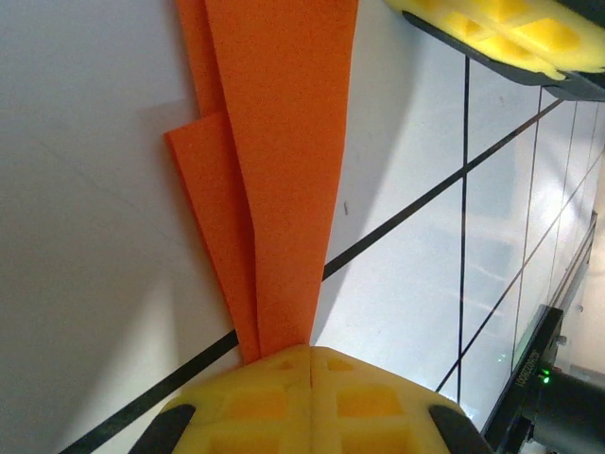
Quick one: lateral offset from the jaws to the long orange strip located at 282,51? left by 0.005 m
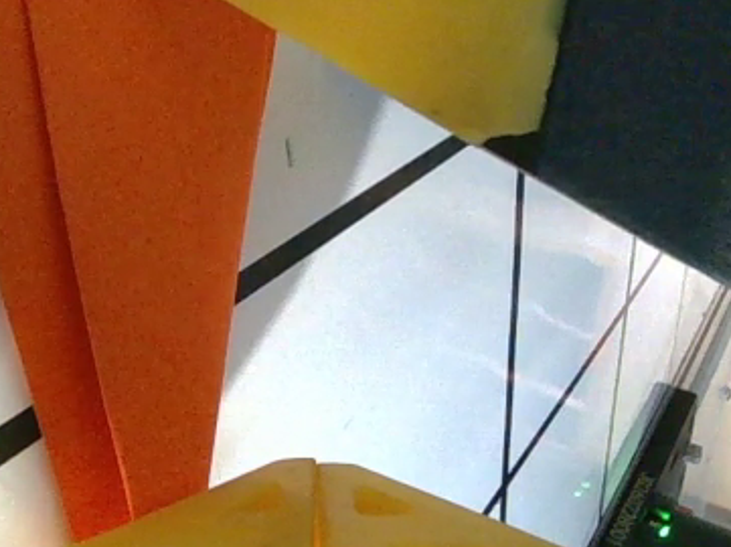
Quick one: lateral offset from the jaws to the bright orange paper located at 154,71? left by 0.015 m
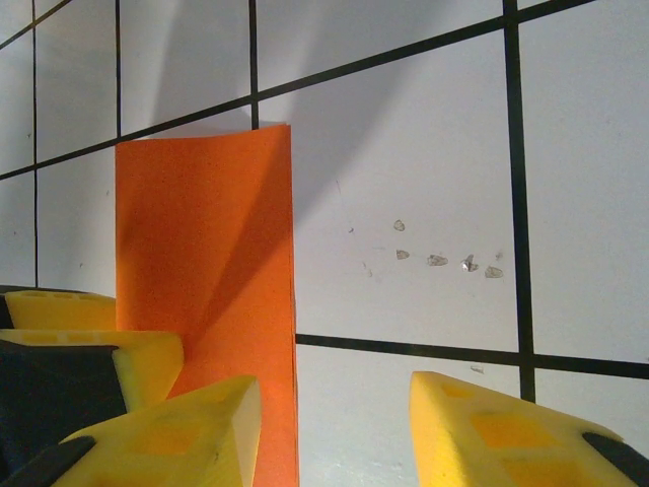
Quick one: lateral offset from the jaws to the orange sheet located at 206,207? left by 0.057 m
